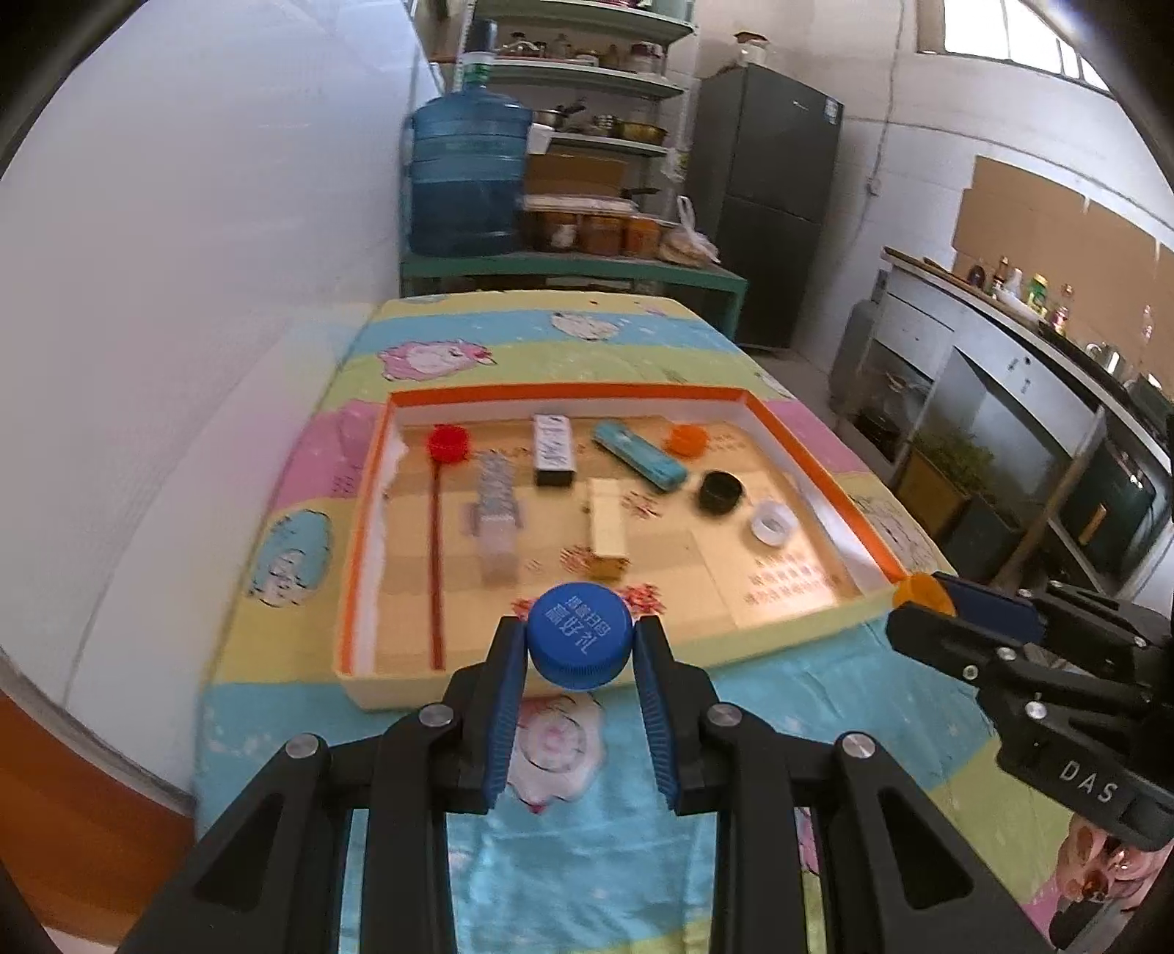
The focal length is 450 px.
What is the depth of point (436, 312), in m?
0.555
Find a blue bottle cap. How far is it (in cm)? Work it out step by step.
Pixel: (577, 627)
Opposite edges: (576, 690), (581, 582)
Size in pixels = √((581 − 576)² + (690 − 582)²) = 108 px
Actual size ≈ 3.0 cm
Depth = focal length × actual size / size in pixels = 450 × 3.0 / 108 = 12.5 cm
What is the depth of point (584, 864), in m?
0.132
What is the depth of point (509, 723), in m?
0.091
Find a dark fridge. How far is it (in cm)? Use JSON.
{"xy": [760, 170], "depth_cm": 143.3}
